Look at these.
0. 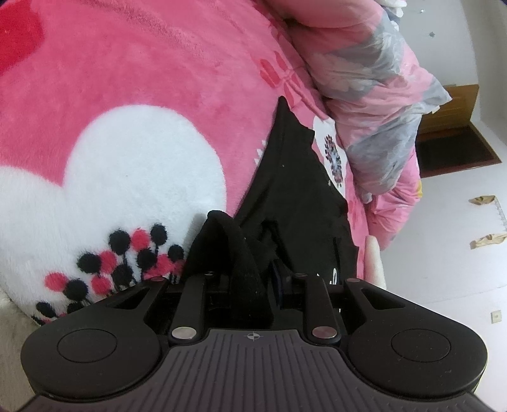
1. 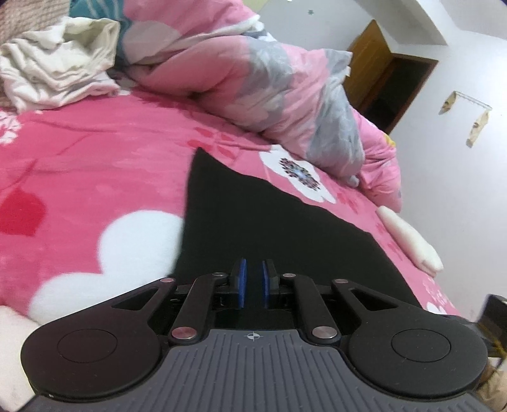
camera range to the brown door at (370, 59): 205.5 centimetres
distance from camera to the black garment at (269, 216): 32.1 centimetres
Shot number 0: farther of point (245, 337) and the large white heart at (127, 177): The large white heart at (127, 177)
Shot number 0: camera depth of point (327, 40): 36.8 centimetres
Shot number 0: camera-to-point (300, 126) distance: 33.8 centimetres
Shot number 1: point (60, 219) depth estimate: 13.4 centimetres
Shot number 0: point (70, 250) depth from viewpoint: 7.4 centimetres
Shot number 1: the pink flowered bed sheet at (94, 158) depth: 20.3 centimetres
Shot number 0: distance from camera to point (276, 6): 34.8 centimetres
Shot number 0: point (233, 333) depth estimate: 6.4 centimetres
